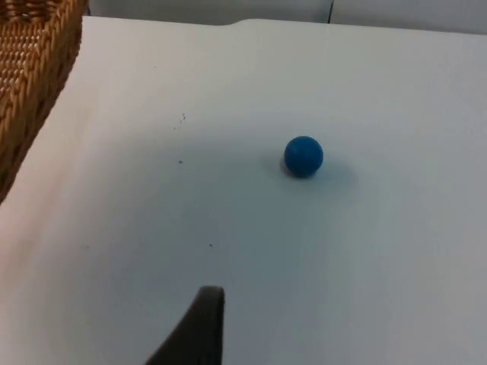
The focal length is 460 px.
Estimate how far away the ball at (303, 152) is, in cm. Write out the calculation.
Actual size ~ 4.6 cm
Edges: (303, 135), (303, 178)
Apparent size = 178 - 135 = 43 px
Distance from the camera = focal length * actual size / apparent size = 460 * 4.6 / 43 = 49.2 cm
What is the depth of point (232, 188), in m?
0.492
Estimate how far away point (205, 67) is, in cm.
61.4
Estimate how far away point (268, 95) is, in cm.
58.7
